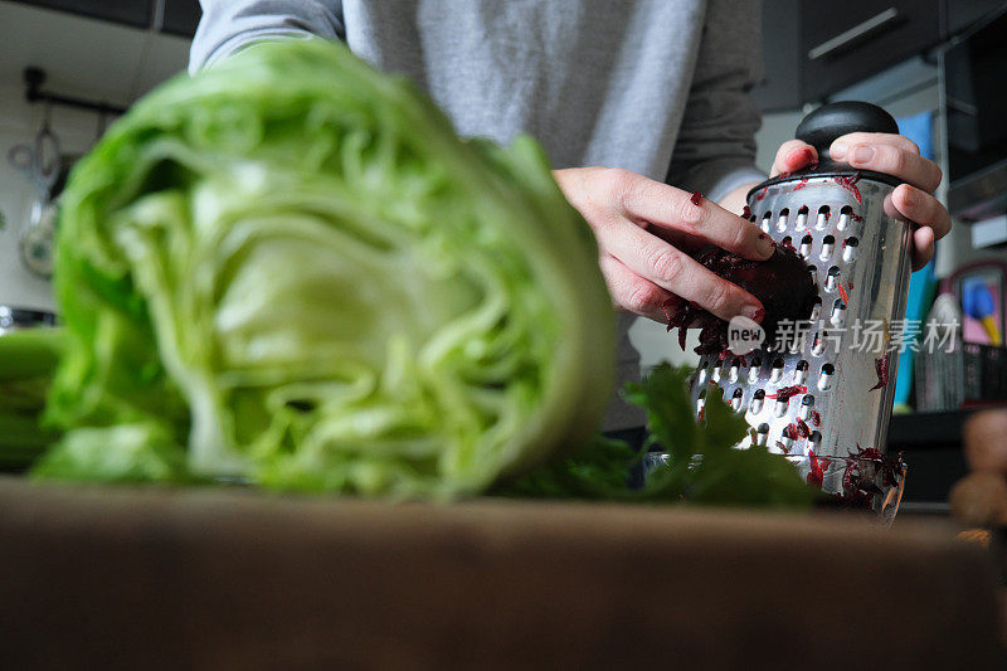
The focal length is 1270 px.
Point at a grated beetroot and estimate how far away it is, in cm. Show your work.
Location: (755, 280)
Edge pixels: (669, 325), (808, 272)
Size in the image = √((808 − 669)² + (325 − 272)²) = 149 px
Physical size ≈ 8.0 cm
Depth = focal length × physical size / size in the image = 1270 × 8.0 / 149 = 68.2 cm
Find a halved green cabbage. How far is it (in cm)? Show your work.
Location: (319, 292)
Edge pixels: (57, 262), (611, 322)
Size in the image = √((611 − 57)² + (322 − 262)²) = 557 px
Physical size ≈ 16.6 cm
Depth = focal length × physical size / size in the image = 1270 × 16.6 / 557 = 37.8 cm
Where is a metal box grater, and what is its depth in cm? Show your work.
Location: (843, 302)
Edge pixels: (825, 487), (843, 102)
Size in the image = √((843 − 825)² + (487 − 102)²) = 385 px
Physical size ≈ 20.5 cm
Depth = focal length × physical size / size in the image = 1270 × 20.5 / 385 = 67.6 cm
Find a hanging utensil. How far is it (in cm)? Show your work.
Location: (44, 202)
Edge pixels: (39, 276), (47, 105)
Size in the image = √((47 − 39)² + (276 − 105)²) = 171 px
Physical size ≈ 29.0 cm
Depth = focal length × physical size / size in the image = 1270 × 29.0 / 171 = 215.4 cm
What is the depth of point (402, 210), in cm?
37.5
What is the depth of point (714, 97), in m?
0.99
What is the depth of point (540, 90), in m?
0.92
